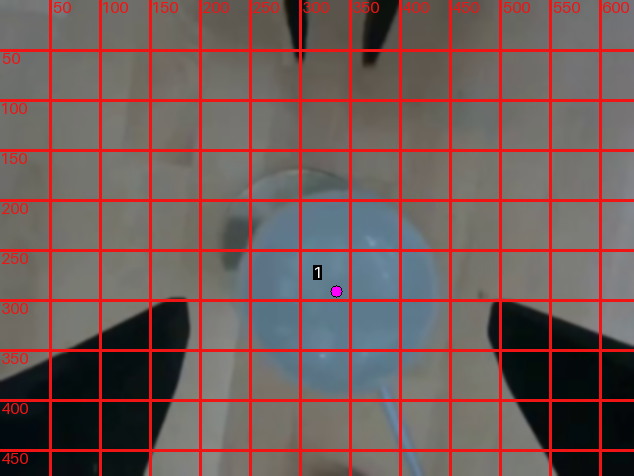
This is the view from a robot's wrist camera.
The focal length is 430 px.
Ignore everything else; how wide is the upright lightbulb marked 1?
about 2.2 in
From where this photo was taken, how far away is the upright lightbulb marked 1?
about 4.8 in
